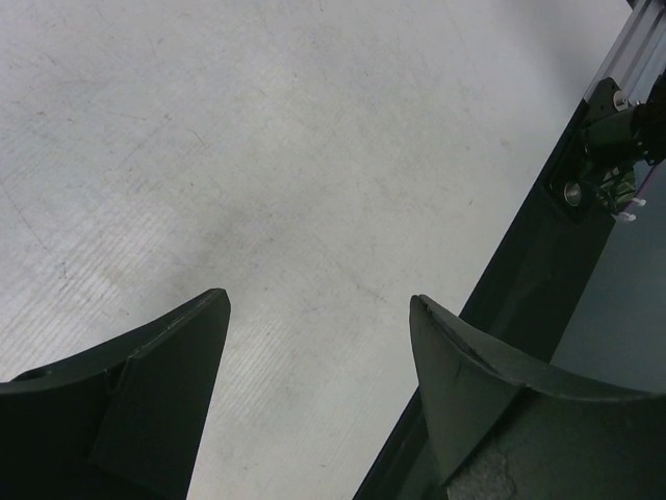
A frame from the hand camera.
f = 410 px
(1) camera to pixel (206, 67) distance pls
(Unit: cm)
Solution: 32.3 cm
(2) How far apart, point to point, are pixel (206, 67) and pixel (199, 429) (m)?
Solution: 0.291 m
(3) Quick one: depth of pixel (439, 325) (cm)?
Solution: 10.9 cm
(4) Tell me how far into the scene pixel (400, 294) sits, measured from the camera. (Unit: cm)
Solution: 38.3 cm
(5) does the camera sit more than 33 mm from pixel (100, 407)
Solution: yes
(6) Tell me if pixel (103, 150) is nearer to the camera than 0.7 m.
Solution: yes
